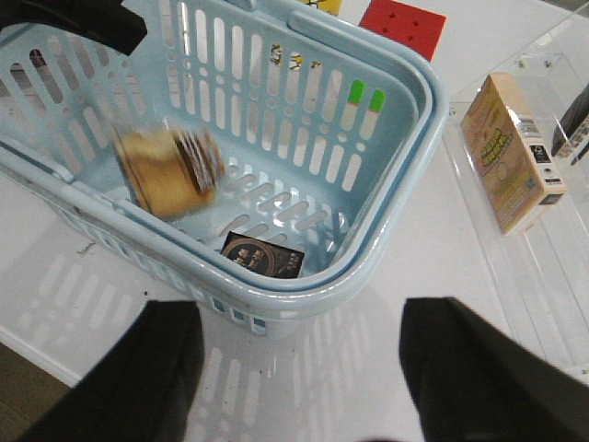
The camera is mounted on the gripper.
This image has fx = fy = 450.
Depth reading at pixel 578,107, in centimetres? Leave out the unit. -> 41.4
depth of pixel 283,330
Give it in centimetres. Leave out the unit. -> 36.5
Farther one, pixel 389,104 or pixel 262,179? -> pixel 262,179
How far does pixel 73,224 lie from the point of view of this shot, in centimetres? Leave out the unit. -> 41.2
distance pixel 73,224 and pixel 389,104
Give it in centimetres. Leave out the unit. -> 29.6
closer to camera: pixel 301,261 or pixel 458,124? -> pixel 301,261
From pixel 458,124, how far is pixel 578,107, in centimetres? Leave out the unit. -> 14.9
